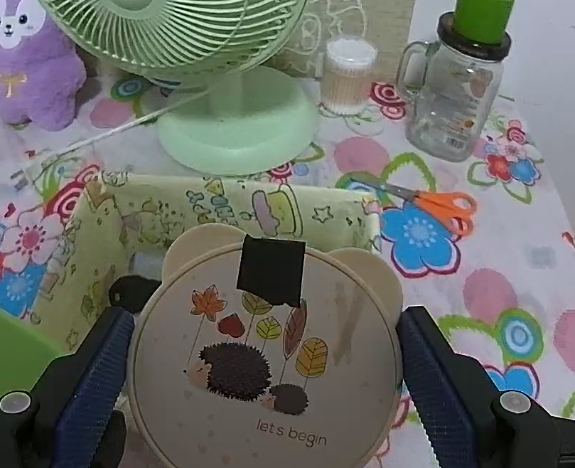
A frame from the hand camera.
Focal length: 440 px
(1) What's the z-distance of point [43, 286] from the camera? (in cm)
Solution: 22.9 cm.
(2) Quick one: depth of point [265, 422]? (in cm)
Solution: 10.5 cm.
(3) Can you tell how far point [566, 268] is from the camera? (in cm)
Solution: 36.2 cm.
